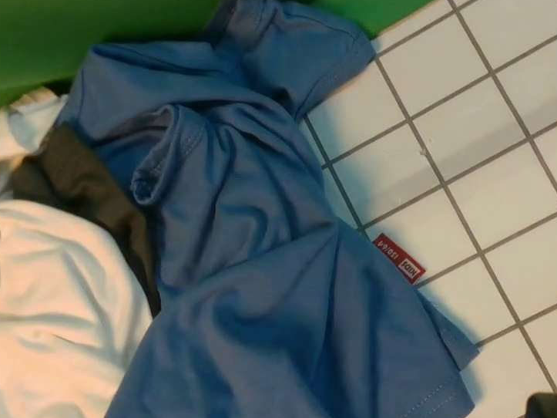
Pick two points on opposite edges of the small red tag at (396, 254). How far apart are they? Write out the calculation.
True span ≈ 3.1 cm
Opposite edges: (378, 236), (420, 278)
Apparent span = √((420 - 378)² + (278 - 236)²) = 59 px
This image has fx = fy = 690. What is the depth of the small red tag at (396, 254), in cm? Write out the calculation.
Depth = focal length × true span / apparent span = 690 × 3.1 / 59 = 36.3 cm
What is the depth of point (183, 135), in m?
0.33
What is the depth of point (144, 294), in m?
0.33
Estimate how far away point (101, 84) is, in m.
0.32
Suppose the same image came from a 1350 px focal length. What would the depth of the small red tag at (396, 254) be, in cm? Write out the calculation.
Depth = focal length × true span / apparent span = 1350 × 3.1 / 59 = 70.9 cm
